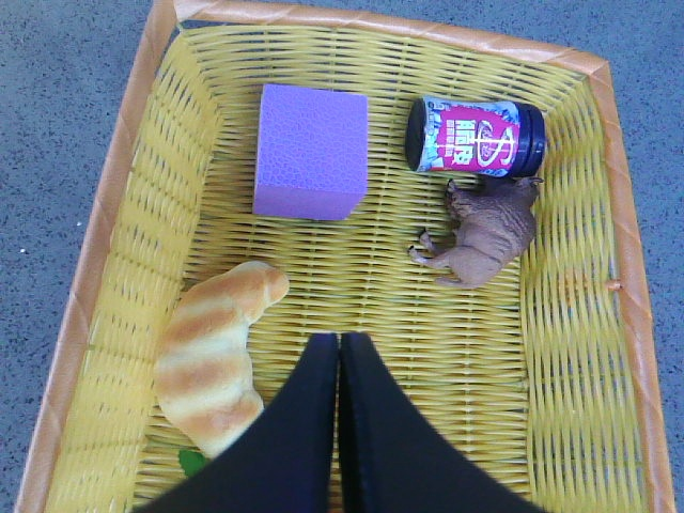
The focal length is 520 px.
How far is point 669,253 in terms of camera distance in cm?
37.4

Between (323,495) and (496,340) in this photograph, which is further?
(496,340)

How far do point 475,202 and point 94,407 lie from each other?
0.238 metres

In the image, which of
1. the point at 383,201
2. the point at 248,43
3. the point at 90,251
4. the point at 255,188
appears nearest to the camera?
the point at 90,251

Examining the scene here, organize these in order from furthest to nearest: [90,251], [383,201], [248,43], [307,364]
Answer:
[383,201] > [248,43] > [90,251] > [307,364]

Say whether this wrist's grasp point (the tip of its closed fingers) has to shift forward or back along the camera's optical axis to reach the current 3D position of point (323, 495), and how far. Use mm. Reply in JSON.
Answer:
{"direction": "back", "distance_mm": 48}

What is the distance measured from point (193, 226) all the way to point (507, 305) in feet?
0.667

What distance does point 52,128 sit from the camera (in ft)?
1.113

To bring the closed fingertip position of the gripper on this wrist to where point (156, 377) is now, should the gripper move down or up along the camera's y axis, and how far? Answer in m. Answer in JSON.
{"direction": "down", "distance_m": 0.036}

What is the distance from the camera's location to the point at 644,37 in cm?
43.1

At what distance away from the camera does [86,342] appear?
240 millimetres

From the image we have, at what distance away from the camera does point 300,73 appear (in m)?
0.334

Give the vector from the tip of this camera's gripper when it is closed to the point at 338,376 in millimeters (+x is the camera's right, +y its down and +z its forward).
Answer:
(-3, -9, -24)

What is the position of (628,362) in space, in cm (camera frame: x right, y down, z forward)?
(15.2, 6.2, 27.9)

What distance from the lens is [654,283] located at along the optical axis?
0.365 meters

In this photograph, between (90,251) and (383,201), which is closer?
(90,251)

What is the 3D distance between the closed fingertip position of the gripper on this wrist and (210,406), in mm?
165

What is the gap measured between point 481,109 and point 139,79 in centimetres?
20.2

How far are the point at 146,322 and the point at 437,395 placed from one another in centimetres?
17.2

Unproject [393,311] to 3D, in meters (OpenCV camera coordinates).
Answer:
(0.035, 0.042, 0.328)

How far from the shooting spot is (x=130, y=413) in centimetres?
27.0

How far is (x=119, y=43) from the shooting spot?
363mm

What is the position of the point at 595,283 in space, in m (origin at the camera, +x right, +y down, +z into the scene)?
(0.148, 0.023, 0.304)

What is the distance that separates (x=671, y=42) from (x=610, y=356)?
0.299 meters

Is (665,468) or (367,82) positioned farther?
(367,82)

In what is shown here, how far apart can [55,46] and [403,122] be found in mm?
239

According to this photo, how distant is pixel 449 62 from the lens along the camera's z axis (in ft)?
1.107
